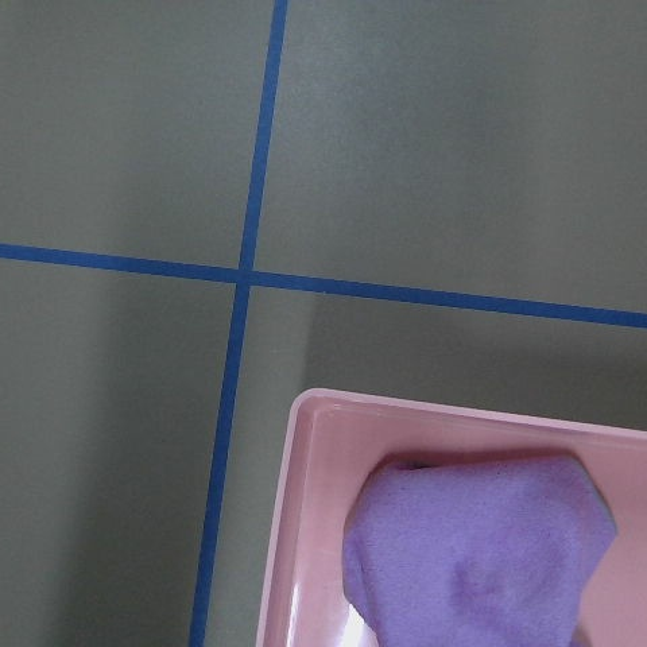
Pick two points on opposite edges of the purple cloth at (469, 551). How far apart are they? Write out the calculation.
Real size: about 16.3 cm
Edge pixels: (344, 551), (605, 551)
Size in the image = 605 - 344 = 261 px
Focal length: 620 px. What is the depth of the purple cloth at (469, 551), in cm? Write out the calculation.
Depth = focal length * real size / size in the image = 620 * 16.3 / 261 = 38.7 cm
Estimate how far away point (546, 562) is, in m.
0.37
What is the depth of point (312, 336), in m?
0.43
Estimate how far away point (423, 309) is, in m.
0.43
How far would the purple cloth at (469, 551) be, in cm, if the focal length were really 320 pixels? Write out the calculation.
Depth = focal length * real size / size in the image = 320 * 16.3 / 261 = 20.0 cm
